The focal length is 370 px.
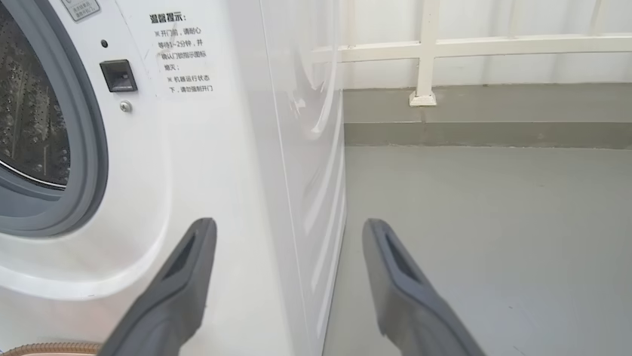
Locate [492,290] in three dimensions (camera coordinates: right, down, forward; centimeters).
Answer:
(27.4, 17.4, 60.8)

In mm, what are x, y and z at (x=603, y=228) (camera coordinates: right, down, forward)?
(511, 89, 700)

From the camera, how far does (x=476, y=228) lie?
71.7 cm

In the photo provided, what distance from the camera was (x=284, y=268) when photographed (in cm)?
30.5

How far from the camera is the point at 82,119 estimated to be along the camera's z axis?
0.25 meters

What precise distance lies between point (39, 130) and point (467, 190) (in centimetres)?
80.4

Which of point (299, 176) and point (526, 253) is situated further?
point (526, 253)

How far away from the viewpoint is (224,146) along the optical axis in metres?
0.23

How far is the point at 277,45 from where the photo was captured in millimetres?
261

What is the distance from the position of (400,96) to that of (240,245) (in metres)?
0.84

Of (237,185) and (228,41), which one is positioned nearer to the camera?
(228,41)

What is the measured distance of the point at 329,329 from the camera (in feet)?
1.84

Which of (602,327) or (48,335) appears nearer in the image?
(48,335)

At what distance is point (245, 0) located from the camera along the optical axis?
200 mm

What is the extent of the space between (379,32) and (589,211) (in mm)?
580

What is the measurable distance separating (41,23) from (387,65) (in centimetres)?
86.4

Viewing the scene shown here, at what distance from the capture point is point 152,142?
25.6 centimetres

